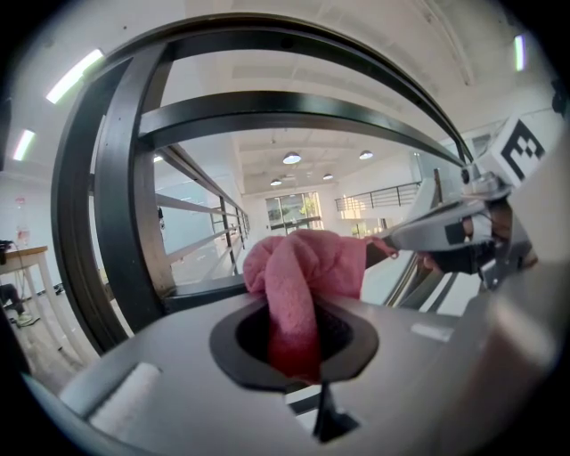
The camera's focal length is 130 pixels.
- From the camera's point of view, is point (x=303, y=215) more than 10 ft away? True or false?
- true
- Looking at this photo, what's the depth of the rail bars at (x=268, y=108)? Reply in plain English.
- Estimated at 0.3 ft.
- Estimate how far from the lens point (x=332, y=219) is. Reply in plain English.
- Looks like 25.9 ft.
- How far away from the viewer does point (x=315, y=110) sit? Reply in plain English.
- Approximately 0.4 ft.
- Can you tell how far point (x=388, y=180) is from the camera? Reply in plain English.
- It's roughly 15.4 ft from the lens.
